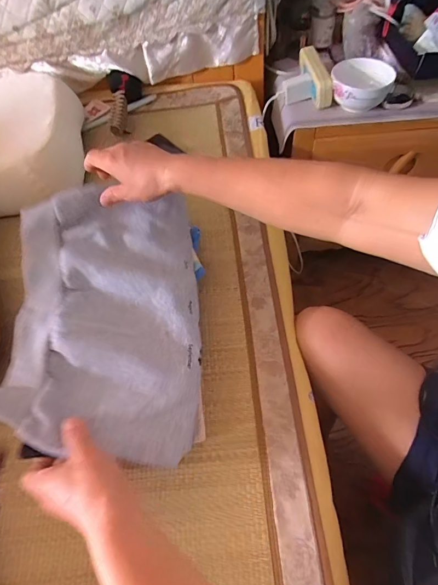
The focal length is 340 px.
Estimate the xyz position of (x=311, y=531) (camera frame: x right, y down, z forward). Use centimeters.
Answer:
(10.5, 26.9, 37.5)

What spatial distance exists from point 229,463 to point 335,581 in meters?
0.164

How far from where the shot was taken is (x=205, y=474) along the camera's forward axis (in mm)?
416

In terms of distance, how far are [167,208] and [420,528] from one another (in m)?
0.536

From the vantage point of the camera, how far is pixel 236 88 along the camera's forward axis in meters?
0.785

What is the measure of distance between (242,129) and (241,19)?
21.7 cm

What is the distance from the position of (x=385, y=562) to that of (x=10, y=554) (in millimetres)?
708

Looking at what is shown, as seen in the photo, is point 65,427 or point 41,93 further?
point 41,93

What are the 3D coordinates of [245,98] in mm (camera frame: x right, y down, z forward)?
(60, -418, 754)

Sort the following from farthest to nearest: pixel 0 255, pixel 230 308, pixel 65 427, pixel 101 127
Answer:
pixel 101 127 → pixel 0 255 → pixel 230 308 → pixel 65 427

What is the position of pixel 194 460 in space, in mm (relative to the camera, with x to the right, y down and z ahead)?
(-29, 209, 425)

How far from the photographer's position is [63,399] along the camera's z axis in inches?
15.30

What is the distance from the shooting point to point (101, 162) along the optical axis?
450 millimetres

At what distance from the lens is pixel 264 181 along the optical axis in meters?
0.382

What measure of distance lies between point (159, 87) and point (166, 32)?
0.108 metres

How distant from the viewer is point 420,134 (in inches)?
28.11

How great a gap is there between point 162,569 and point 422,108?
0.905 m

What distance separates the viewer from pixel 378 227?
34.9 centimetres

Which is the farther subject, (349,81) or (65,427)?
(349,81)

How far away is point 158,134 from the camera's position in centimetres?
74.7

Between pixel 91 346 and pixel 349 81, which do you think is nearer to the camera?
pixel 91 346

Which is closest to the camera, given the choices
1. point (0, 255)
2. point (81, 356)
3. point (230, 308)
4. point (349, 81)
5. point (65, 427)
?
point (65, 427)

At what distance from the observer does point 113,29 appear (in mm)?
725
